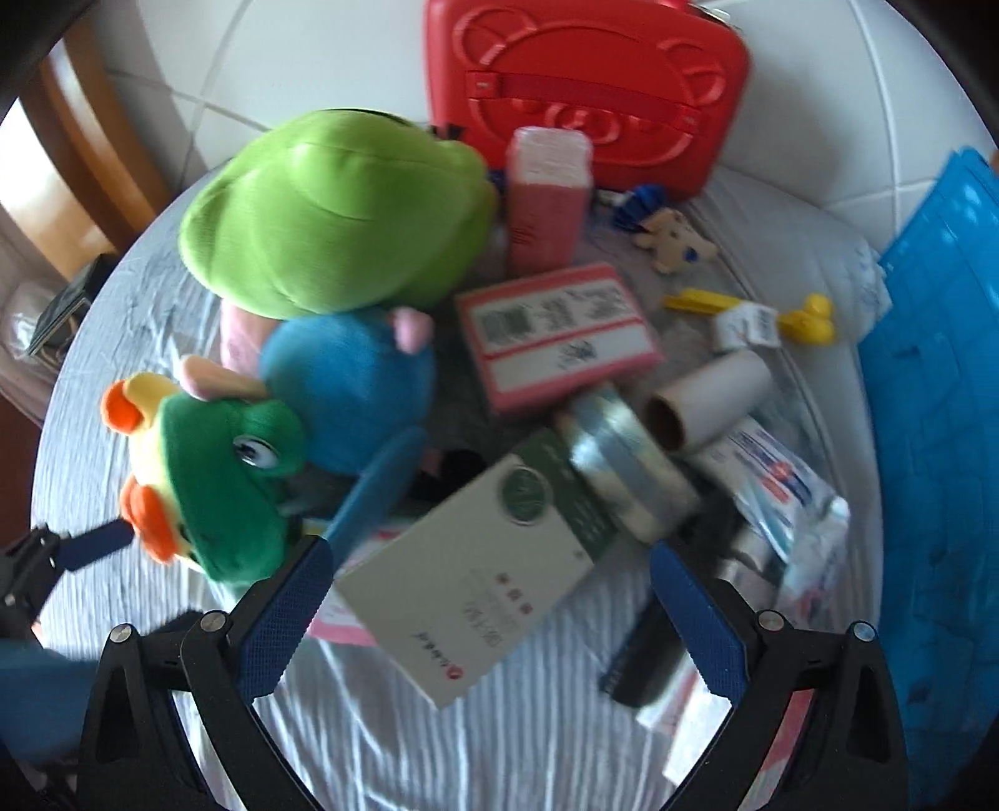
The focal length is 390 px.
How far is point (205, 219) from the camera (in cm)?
12.1
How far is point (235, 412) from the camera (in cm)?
15.7
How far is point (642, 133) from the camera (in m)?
0.26
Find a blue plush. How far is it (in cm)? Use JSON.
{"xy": [348, 388], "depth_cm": 17.8}
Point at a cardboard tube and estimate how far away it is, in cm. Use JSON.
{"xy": [704, 399], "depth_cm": 22.2}
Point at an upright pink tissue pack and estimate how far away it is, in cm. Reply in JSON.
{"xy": [551, 194], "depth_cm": 19.9}
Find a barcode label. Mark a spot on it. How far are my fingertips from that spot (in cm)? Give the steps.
Where the fingertips would meet: pixel (494, 530), depth ≈ 12.9 cm
Barcode label: pixel (507, 324), depth ≈ 22.4 cm
Forward = object depth - fingertip depth = 22.4 - 12.9 = 9.5 cm
Right of the fingertips ≈ 0.8 cm
Down from the fingertips ≈ -9.6 cm
Straight-line distance = sqrt(forward^2 + right^2 + down^2) = sqrt(9.5^2 + 0.8^2 + (-9.6)^2) = 13.5 cm
